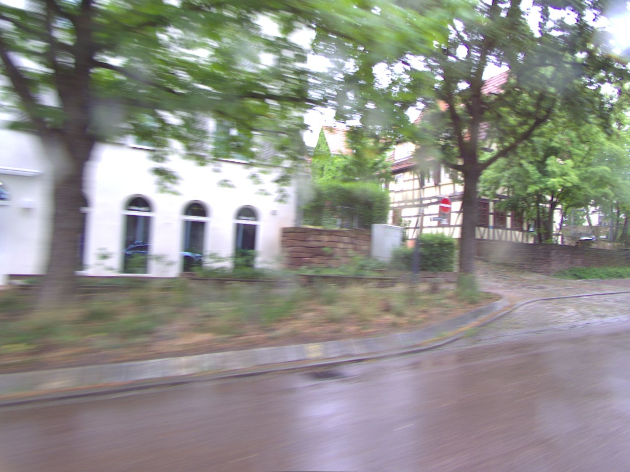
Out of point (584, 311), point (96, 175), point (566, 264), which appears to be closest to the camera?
point (584, 311)

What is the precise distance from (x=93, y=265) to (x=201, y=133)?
28.3 feet

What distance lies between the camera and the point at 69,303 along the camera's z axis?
18.1ft

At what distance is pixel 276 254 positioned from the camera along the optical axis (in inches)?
467

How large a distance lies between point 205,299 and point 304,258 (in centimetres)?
663

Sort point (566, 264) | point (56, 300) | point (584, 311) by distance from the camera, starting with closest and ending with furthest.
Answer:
point (56, 300) < point (584, 311) < point (566, 264)

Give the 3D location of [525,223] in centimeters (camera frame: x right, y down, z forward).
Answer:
(1281, -75, 2366)

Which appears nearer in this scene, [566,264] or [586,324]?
[586,324]

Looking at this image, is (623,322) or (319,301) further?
(623,322)

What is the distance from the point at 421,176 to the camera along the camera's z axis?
8002 millimetres

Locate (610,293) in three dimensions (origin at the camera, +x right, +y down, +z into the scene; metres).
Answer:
(9.33, 1.76, 12.26)

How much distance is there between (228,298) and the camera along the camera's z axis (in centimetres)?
607

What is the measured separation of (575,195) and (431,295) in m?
12.6

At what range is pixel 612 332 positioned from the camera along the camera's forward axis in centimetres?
686

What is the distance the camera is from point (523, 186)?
18763 millimetres

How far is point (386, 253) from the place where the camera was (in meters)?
15.1

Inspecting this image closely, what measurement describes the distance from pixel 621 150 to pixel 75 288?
20.8 metres

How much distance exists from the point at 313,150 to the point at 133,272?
7.20 m

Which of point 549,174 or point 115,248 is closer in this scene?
point 115,248

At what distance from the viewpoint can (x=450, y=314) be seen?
724 cm

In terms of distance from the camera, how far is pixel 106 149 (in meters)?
11.6

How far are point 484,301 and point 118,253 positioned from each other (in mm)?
10402

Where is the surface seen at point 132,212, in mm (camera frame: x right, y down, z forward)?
(-5676, -712, 12051)
